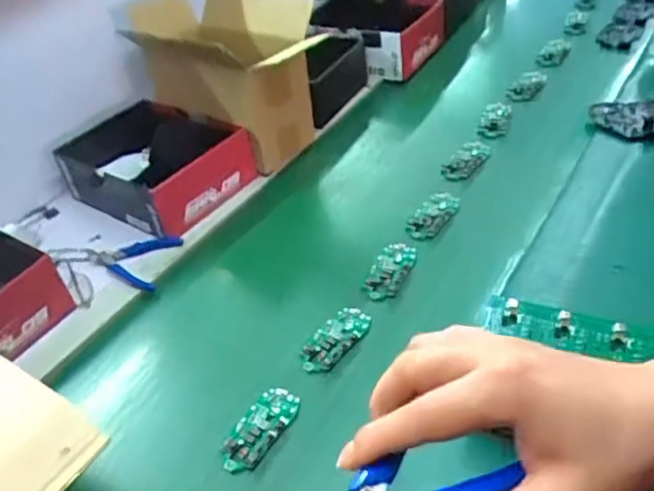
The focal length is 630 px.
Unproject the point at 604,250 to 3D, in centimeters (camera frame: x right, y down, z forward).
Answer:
(34.0, 0.6, 77.8)

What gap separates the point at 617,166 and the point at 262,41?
523 mm

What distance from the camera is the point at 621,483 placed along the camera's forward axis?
24.5 centimetres

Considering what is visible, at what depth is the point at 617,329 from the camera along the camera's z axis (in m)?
0.579

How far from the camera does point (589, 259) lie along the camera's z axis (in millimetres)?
769

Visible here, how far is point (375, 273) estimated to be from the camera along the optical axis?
2.518 feet

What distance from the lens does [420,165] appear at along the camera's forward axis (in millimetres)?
940

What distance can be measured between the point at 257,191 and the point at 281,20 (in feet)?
0.798

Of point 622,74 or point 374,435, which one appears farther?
point 622,74

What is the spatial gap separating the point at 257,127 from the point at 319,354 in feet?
1.123

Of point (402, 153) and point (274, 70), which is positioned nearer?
point (274, 70)

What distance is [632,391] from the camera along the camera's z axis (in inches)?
9.98

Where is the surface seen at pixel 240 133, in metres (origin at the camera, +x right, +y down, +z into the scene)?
(-0.118, -0.152, 0.861)

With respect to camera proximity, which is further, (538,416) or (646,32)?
(646,32)

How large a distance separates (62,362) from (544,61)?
2.850 ft

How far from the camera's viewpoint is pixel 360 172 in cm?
94.7

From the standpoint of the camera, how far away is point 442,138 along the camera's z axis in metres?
0.949

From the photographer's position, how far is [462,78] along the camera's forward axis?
3.871 feet

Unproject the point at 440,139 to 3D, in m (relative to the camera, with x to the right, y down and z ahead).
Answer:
(0.169, -0.157, 0.944)

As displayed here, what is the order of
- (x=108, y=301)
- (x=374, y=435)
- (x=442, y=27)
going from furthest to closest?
(x=442, y=27), (x=108, y=301), (x=374, y=435)

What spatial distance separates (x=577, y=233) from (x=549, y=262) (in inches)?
2.01

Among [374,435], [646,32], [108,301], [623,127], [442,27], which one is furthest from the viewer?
[646,32]

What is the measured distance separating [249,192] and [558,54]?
59.5 cm
